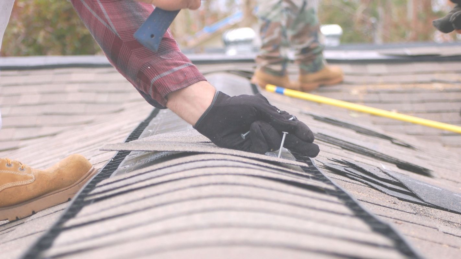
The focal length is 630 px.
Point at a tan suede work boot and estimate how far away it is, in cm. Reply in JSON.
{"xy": [273, 80], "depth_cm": 357.0}
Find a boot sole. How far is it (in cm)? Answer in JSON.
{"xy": [321, 83], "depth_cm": 364.0}
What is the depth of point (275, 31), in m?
3.53
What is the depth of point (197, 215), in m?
1.57
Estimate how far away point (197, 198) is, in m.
1.62
